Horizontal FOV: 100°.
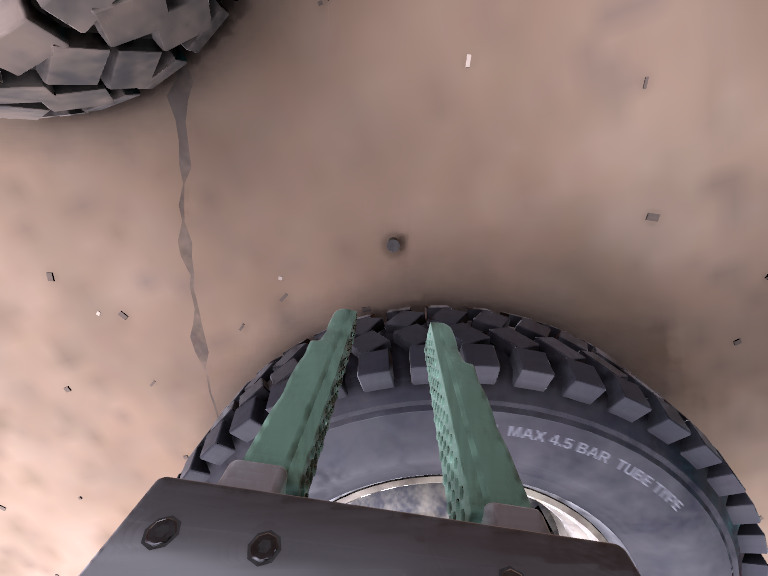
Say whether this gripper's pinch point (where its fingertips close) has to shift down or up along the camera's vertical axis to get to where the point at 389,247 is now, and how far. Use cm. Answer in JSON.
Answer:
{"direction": "up", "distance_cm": 5.9}

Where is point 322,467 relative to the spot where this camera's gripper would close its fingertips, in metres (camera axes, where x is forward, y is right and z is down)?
(0.071, -0.049, 0.110)

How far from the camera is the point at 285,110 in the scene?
0.911 feet

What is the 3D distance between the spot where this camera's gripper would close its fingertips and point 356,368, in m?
0.09

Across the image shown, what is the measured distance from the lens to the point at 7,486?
1.416ft

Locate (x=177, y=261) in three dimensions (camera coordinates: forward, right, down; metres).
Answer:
(0.324, -0.207, -0.027)

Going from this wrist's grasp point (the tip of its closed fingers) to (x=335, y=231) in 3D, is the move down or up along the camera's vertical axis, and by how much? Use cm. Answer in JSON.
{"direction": "up", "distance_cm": 7.6}

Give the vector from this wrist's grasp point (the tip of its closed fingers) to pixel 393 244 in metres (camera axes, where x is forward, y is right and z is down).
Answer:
(0.130, 0.005, -0.062)

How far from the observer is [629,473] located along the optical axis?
229 mm

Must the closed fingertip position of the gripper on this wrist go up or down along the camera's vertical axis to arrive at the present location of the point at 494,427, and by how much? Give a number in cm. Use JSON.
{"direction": "down", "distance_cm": 1.9}

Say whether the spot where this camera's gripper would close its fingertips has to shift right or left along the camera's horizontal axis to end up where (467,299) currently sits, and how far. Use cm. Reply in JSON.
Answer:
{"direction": "right", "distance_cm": 8.0}

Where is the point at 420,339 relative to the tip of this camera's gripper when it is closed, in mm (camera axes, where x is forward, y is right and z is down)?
(74, 23, 16)

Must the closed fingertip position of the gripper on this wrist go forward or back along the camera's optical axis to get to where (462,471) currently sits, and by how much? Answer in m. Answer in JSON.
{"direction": "back", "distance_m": 0.088}

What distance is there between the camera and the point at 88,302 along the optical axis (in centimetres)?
34.2

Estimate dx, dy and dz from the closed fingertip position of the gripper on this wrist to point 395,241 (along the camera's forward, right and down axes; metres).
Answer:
(0.129, 0.007, -0.065)

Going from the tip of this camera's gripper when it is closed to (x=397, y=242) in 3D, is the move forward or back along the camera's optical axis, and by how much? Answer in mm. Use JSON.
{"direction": "forward", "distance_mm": 129}

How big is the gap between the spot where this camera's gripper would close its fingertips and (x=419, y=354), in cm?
6.7

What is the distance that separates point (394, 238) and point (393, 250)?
0.01 metres
